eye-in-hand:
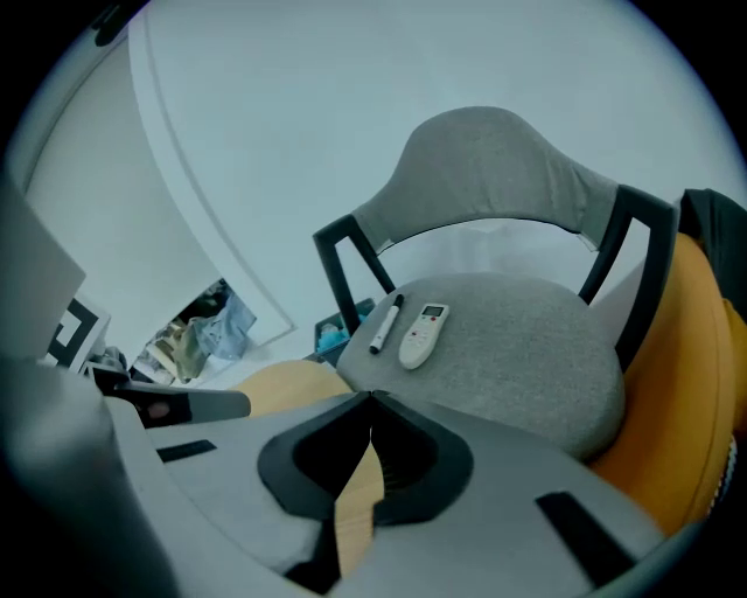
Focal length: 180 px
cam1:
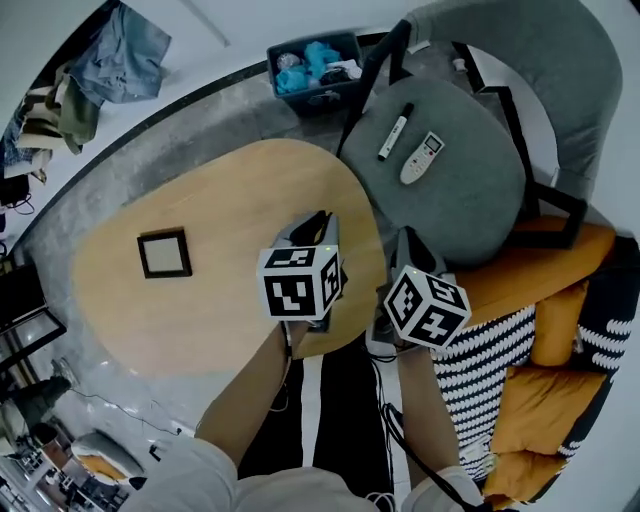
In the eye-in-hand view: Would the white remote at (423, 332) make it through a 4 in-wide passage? Yes
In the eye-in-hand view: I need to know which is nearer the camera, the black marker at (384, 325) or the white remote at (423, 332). The white remote
